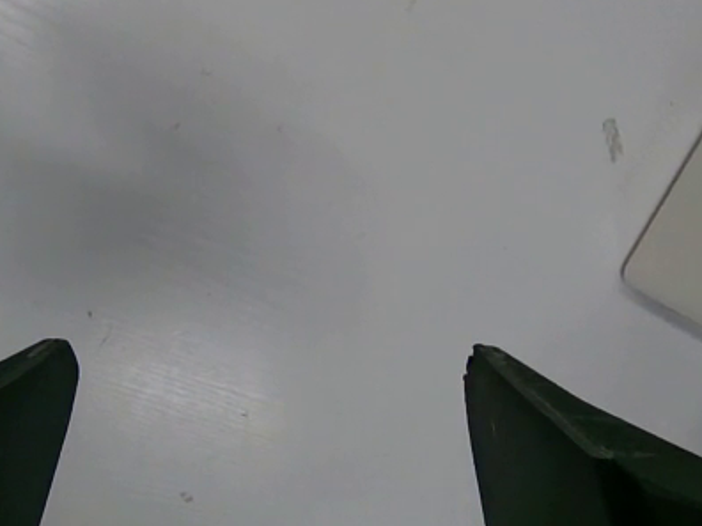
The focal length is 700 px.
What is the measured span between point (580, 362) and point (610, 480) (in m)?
0.458

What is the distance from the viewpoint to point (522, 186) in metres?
0.424

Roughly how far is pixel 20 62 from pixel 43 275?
0.093m

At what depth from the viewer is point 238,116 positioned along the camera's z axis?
32.2cm

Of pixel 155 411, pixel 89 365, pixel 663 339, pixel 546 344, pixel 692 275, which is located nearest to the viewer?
pixel 89 365

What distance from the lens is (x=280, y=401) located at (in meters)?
0.394

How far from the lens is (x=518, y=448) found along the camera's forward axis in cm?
10.7

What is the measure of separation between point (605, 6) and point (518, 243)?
0.142 meters

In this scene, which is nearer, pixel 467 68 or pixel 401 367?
pixel 467 68

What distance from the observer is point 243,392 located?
1.244 feet

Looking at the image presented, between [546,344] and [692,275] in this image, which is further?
[546,344]

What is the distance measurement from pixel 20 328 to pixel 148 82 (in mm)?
126

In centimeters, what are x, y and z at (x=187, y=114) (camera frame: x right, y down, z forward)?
(-7.4, -6.7, 31.0)

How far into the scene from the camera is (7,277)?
0.295m

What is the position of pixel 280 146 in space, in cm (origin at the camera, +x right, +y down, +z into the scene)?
(-3.4, -5.7, 33.8)

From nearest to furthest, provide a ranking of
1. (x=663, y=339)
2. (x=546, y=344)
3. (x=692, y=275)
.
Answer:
(x=692, y=275)
(x=546, y=344)
(x=663, y=339)

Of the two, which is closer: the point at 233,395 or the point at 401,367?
the point at 233,395

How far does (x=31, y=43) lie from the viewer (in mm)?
268

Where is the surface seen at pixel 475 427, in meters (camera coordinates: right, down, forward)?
(0.024, 0.032, 0.137)

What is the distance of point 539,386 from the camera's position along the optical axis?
115mm

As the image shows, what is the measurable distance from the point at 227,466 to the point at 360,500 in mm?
107

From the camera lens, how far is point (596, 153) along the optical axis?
1.458 feet

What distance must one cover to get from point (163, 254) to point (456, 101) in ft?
0.572
